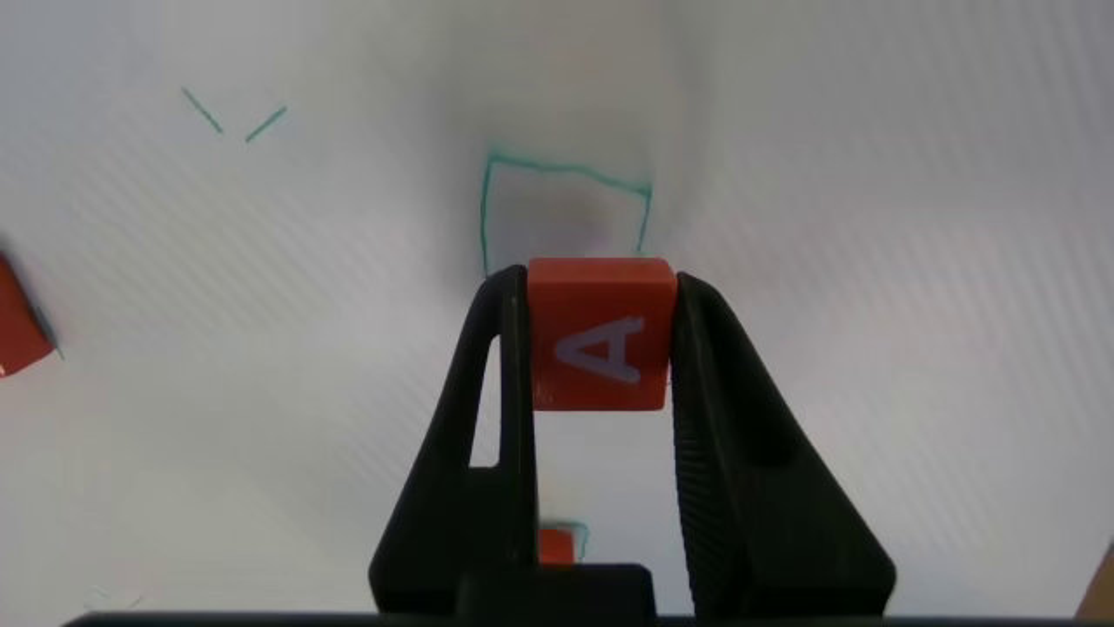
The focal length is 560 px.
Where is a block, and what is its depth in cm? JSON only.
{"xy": [601, 298], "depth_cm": 11.0}
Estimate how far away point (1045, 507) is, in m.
0.176
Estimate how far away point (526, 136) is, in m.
0.132
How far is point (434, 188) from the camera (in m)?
0.137
